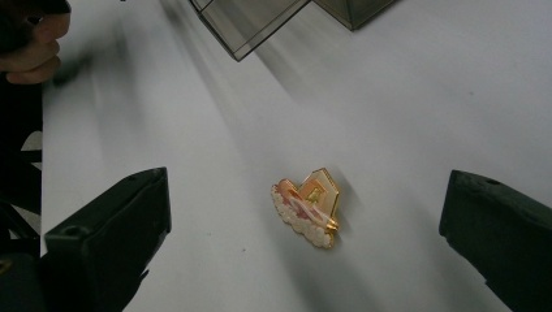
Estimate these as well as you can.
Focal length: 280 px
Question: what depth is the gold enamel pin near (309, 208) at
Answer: 122 millimetres

